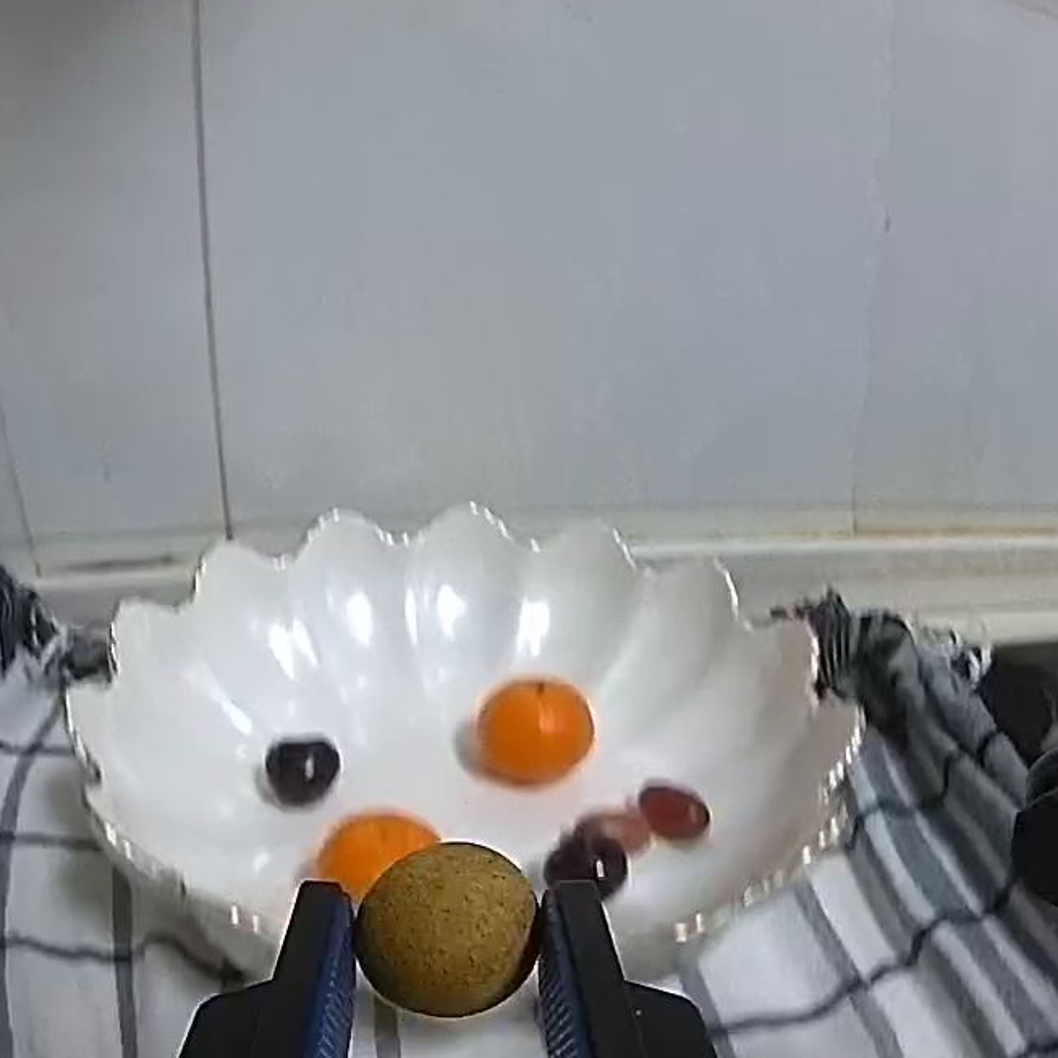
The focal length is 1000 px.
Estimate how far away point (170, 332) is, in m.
0.435
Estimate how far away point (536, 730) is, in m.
0.385
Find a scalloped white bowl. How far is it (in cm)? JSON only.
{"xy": [371, 641], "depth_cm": 45.7}
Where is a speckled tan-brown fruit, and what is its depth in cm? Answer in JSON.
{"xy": [442, 926], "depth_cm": 11.4}
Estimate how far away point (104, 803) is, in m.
0.298
